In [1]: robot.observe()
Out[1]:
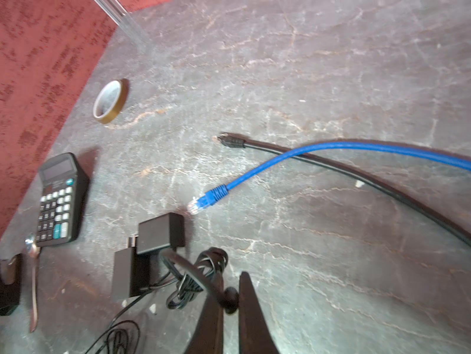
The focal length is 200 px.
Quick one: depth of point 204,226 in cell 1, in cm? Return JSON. {"value_cm": 22.4}
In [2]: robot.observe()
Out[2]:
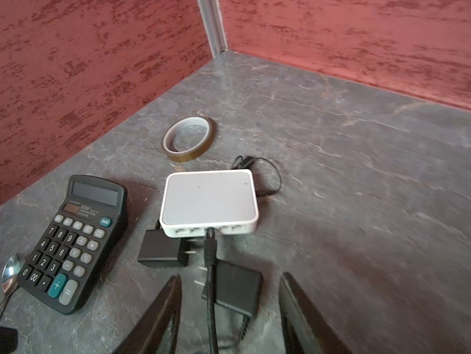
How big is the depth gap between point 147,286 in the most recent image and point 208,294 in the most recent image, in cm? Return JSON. {"value_cm": 4.2}
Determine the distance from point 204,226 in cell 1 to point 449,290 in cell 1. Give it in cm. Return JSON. {"value_cm": 19.4}
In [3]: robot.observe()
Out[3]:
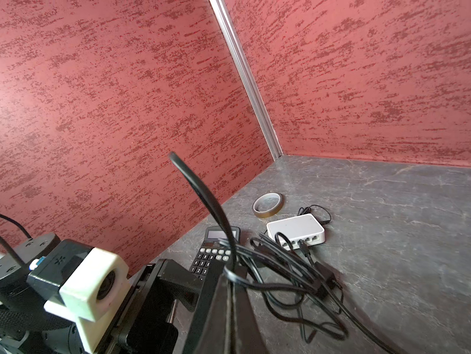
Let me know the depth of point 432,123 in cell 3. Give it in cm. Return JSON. {"value_cm": 42.7}
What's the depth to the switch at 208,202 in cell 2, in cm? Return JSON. {"value_cm": 22.2}
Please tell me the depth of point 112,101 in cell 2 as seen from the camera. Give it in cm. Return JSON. {"value_cm": 46.4}
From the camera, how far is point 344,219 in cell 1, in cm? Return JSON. {"value_cm": 16.8}
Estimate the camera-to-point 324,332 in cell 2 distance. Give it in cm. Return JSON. {"value_cm": 6.4}
